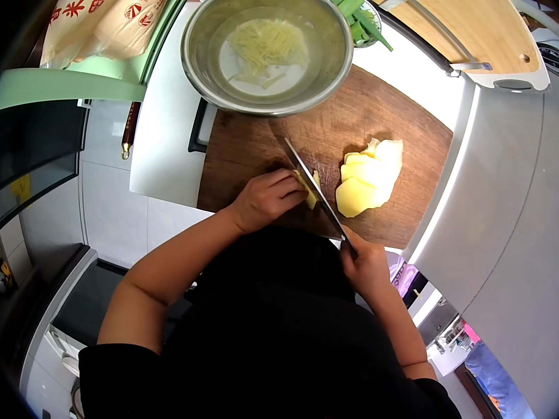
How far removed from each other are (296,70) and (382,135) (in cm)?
17.6

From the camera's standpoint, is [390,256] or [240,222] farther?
[390,256]

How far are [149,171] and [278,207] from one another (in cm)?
22.9

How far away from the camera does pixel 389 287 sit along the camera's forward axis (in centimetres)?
26.5

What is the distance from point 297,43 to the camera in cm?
23.6

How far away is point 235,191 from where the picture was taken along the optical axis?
328mm

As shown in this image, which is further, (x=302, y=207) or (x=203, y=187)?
(x=302, y=207)

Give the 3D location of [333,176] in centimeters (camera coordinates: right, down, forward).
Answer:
(8.7, -5.4, 33.6)

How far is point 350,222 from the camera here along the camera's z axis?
1.236ft

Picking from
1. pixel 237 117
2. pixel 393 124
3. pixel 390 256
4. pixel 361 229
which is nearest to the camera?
pixel 237 117

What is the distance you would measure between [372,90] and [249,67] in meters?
0.19

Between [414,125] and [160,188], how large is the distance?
46.0 centimetres

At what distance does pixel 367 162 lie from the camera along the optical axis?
0.29 metres

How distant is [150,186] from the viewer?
31.9cm

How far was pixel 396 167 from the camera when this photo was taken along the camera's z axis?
0.30 metres

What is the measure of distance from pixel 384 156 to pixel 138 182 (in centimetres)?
41.0

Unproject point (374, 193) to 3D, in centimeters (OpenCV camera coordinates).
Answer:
(14.4, -2.6, 30.8)

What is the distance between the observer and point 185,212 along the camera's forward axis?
4.117ft

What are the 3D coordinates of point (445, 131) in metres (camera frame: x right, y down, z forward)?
(0.338, -0.168, 0.324)

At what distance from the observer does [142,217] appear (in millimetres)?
1138

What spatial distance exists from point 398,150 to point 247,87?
0.803 feet

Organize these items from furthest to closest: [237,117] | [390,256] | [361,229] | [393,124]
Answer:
[390,256] > [361,229] > [393,124] > [237,117]
